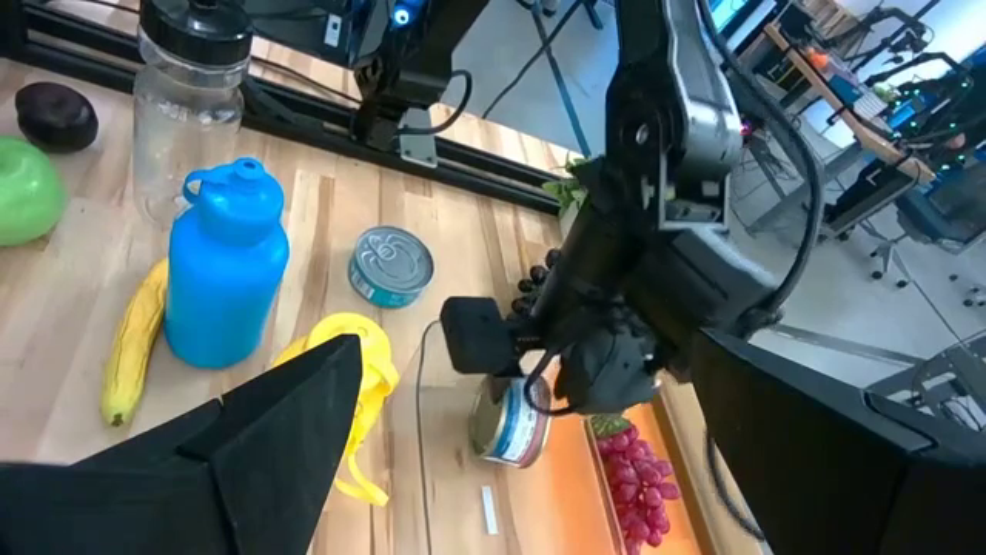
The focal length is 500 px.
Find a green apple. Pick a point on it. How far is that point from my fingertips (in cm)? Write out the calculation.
Where the fingertips would meet: pixel (539, 358), depth ≈ 10.9 cm
Green apple: pixel (33, 190), depth ≈ 35.7 cm
Forward = object depth − fingertip depth = 35.7 − 10.9 = 24.8 cm
Right of the fingertips ≈ -34.0 cm
Down from the fingertips ≈ -7.8 cm
Straight-line distance = √(forward² + right² + down²) = √(24.8² + (-34.0)² + (-7.8)²) = 42.8 cm
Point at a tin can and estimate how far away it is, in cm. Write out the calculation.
Position in the image: (392, 267)
Opposite edges: (357, 242), (421, 291)
Size in the image = √((421 − 357)² + (291 − 242)²) = 81 px
Actual size ≈ 8.2 cm
Depth = focal length × actual size / size in the image = 500 × 8.2 / 81 = 50.6 cm
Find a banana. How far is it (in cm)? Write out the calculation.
Position in the image: (145, 310)
Opposite edges: (111, 425), (156, 264)
Size in the image = √((156 − 111)² + (425 − 264)²) = 167 px
Actual size ≈ 12.2 cm
Depth = focal length × actual size / size in the image = 500 × 12.2 / 167 = 36.5 cm
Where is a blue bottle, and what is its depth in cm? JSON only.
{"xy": [227, 252], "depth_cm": 31.2}
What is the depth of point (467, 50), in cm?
293.3
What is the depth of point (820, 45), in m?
3.306
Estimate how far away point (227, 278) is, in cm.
31.6
